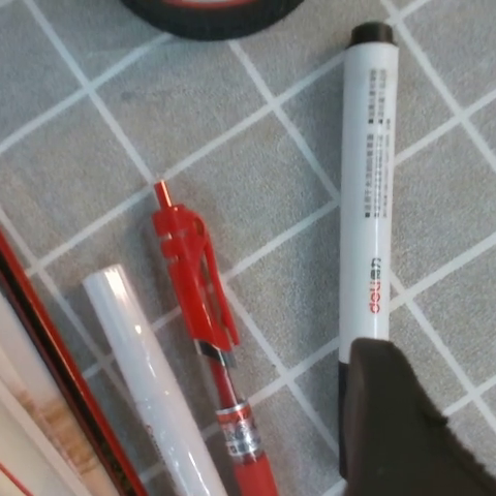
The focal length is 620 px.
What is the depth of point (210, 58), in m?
0.207
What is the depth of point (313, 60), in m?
0.207
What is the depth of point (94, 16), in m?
0.208
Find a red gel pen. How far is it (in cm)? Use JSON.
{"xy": [186, 248], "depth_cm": 19.8}
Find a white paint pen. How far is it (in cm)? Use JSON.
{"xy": [372, 52], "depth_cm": 19.3}
